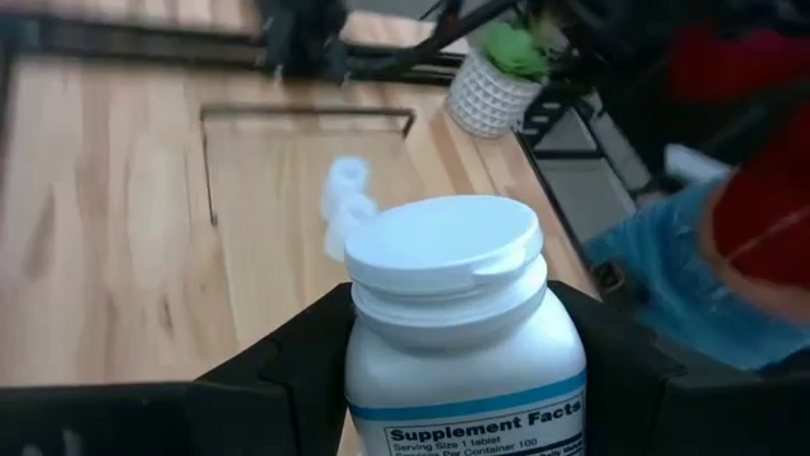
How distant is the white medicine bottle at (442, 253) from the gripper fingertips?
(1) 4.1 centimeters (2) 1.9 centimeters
(1) 4.1 centimeters
